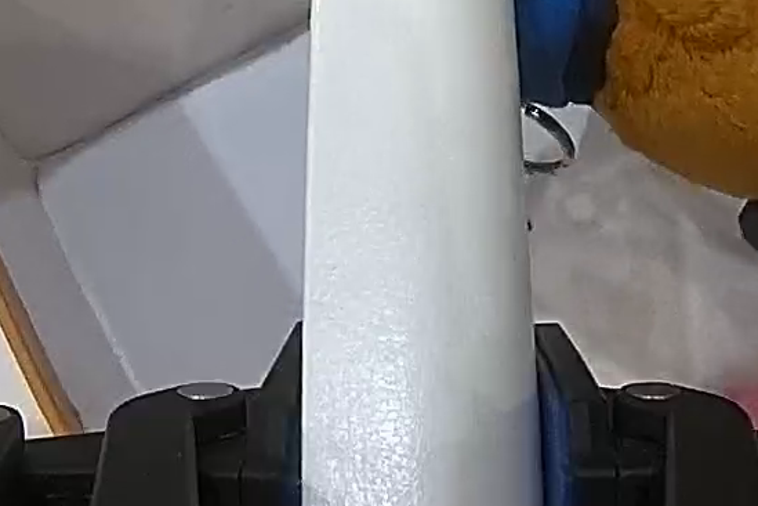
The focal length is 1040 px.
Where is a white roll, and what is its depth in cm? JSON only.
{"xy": [424, 491], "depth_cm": 10.1}
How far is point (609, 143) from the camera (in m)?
0.263
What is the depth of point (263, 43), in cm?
26.9
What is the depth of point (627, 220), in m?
0.253
